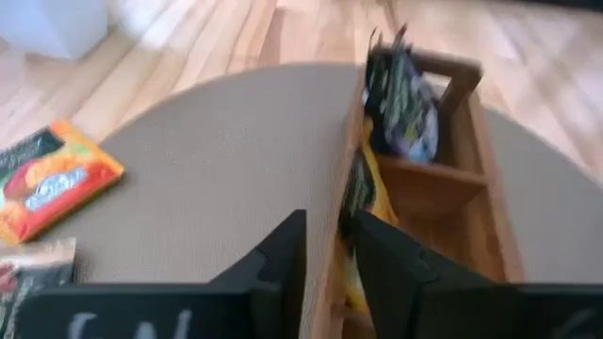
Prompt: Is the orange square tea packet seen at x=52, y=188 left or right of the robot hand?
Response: left

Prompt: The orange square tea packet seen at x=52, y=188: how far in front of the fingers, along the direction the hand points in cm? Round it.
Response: About 6 centimetres, forward only.

